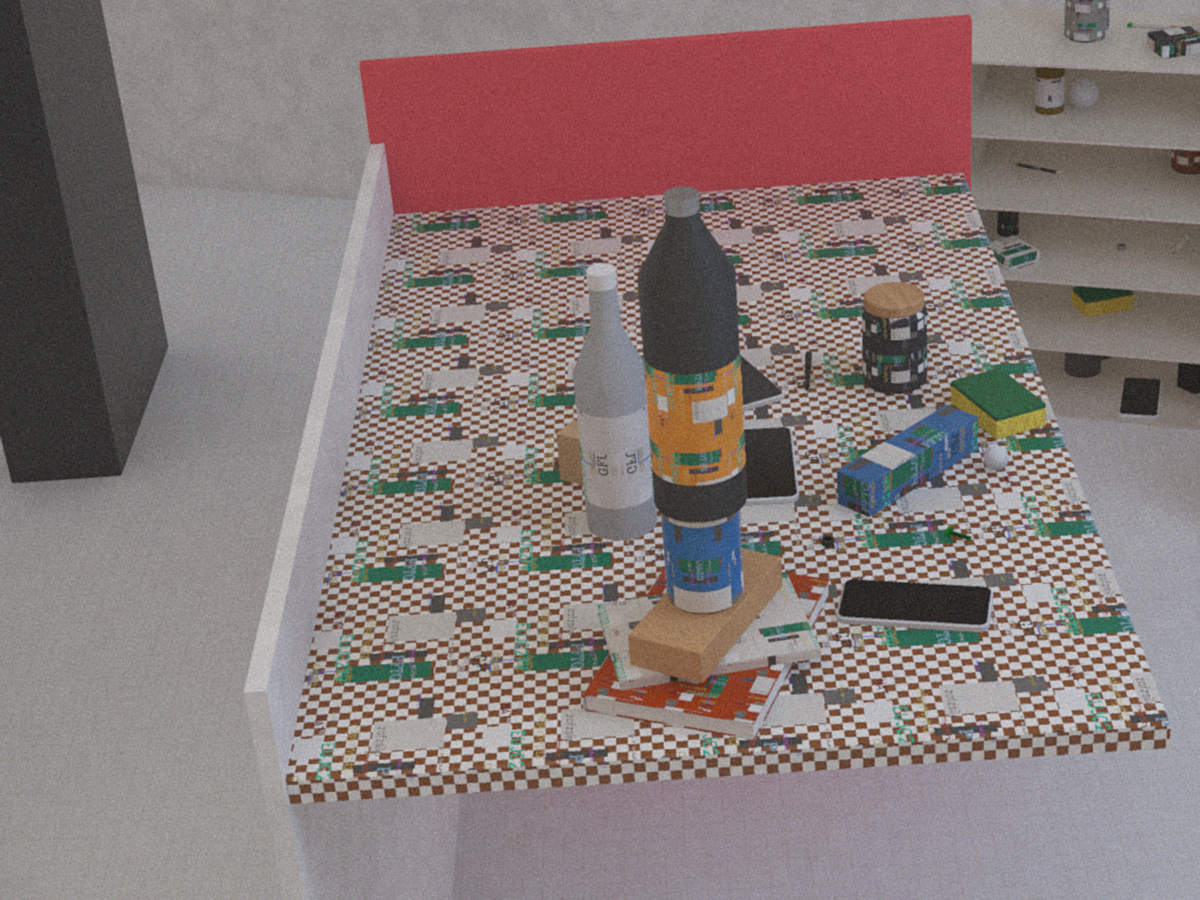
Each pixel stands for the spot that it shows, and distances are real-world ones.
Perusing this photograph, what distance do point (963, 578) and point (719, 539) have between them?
317 millimetres

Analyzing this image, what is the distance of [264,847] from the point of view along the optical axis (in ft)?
11.274

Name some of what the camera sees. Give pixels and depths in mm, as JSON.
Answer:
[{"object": "sponge", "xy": [998, 403], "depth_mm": 2493}, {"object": "can", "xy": [703, 564], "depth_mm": 2076}]

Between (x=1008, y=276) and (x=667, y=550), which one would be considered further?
(x=1008, y=276)

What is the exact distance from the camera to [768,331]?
2.756m

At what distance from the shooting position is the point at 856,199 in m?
3.085

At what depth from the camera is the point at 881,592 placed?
222.0cm

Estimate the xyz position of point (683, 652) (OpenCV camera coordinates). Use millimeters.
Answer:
(78, 189, 2065)

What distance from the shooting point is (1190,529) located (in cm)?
401.4

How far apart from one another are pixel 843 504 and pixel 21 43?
7.410 feet

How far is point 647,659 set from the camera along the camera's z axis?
6.866 feet

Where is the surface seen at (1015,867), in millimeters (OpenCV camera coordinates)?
(613, 616, 3262)

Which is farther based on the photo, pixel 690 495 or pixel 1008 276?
pixel 1008 276

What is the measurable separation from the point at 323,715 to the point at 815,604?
49.4 cm

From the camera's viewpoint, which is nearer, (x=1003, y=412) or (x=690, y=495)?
(x=690, y=495)

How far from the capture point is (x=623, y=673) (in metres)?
2.097

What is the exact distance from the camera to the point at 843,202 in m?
3.079

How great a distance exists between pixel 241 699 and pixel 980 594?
1.887 m
